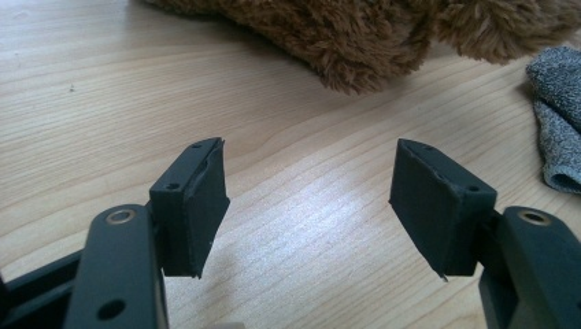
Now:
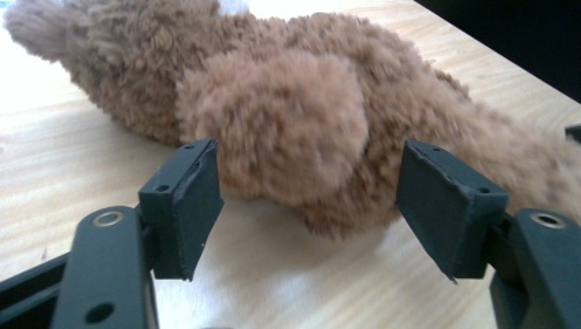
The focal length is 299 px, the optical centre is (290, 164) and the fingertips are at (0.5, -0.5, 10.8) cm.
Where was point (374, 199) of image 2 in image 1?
[390, 24]
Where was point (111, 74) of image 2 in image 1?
out of view
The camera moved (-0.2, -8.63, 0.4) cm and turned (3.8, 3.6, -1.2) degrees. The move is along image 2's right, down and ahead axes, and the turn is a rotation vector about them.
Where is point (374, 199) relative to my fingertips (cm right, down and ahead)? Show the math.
In image 1: (390, 24)
Lens distortion: small
Corrected for the turn = (390, 24) rotated by (-3.8, -3.6, 1.2) degrees = (370, 52)
Shift in y = 52 - 199 = -147 px
Pixels from centre = 52 - 164 = -112 px
Depth = (focal length * move down - pixels from centre * move ahead) / shift = (299 * (-8.63) - (-112) * 0.4) / (-147) = (-2580.37 - (-44.8)) / (-147) = -2535.57 / (-147) = 17.2 cm
Right of the camera = (x - centre x) * depth / focal length = (374 - 290) * 17.2 / 299 = 4.8 cm
Down from the camera = (y - centre y) * depth / focal length = (199 - 164) * 17.2 / 299 = 2.0 cm
Offset = (right, down, depth) - fingertips = (4.8, 2.0, 17.2) - (0.5, -0.5, 10.8) = (4.3, 2.5, 6.4) cm
Is that point where the fingertips would close? no
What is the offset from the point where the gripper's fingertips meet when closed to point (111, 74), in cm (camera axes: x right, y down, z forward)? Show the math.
In image 1: out of view, so can't triangulate
Estimated depth ~ 18.8 cm
Right of the camera ~ -11.4 cm
Down from the camera ~ -5.7 cm
Offset = (right, down, depth) - fingertips = (-11.4, -5.7, 18.8) - (0.5, -0.5, 10.8) = (-11.9, -5.2, 8.0) cm
Is that point where the fingertips would close? no
